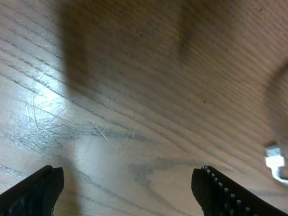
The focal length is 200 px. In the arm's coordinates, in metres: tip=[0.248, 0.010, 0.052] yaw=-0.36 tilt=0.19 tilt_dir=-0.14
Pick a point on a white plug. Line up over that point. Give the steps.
White plug: pixel (274, 160)
Spot straight below the gripper: (112, 118)
Gap right in the image ≈ 0.171 m
Gap up in the image ≈ -0.064 m
Image right, in the arm's axes = (cos(yaw), sin(yaw)) = (cos(-0.36), sin(-0.36)) = (0.936, -0.352)
Image up, in the arm's axes = (-sin(yaw), cos(yaw)) = (0.352, 0.936)
Move = gap right · image right + gap up · image up = 0.171 · (0.936, -0.352) + (-0.064) · (0.352, 0.936) = (0.138, -0.120) m
Target = tip + move = (0.248, 0.010) + (0.138, -0.120) = (0.386, -0.110) m
Distance to move = √(0.138² + (-0.120)²) = 0.183 m
Lined up already (within 0.02 m)? 0.183 ≥ 0.02, so no
